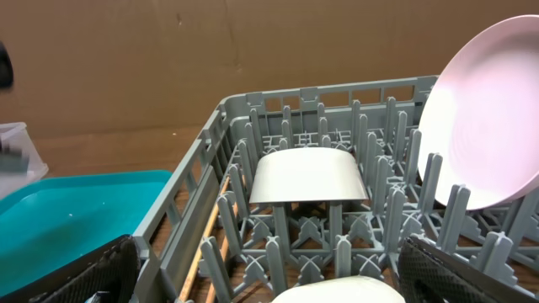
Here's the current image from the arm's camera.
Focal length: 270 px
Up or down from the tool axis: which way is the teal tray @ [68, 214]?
down
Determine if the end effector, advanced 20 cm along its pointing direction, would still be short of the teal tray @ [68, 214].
yes
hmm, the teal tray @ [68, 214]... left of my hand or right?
left
